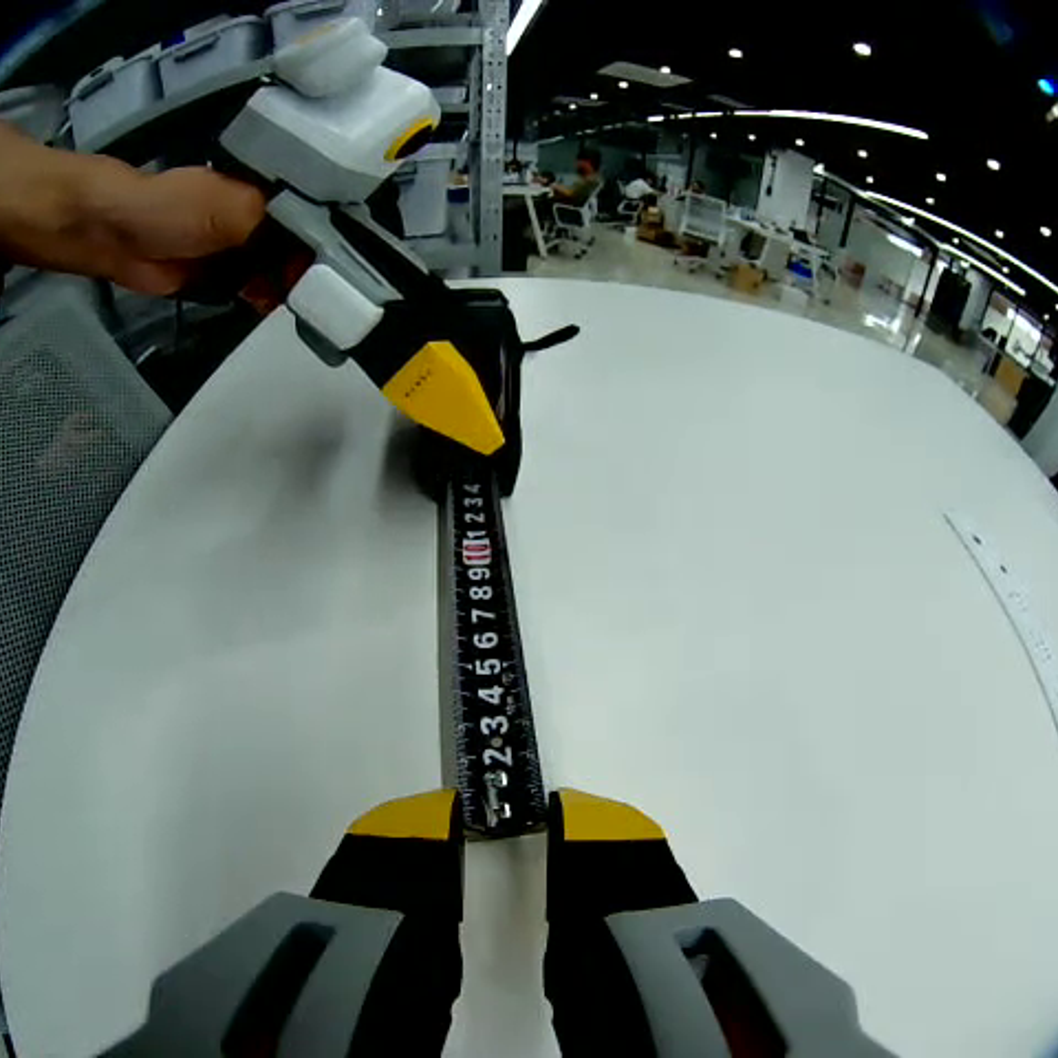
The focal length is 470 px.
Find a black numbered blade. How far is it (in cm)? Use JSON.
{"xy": [494, 737], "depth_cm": 12.2}
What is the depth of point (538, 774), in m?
0.12
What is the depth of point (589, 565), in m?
0.19
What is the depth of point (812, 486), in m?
0.24
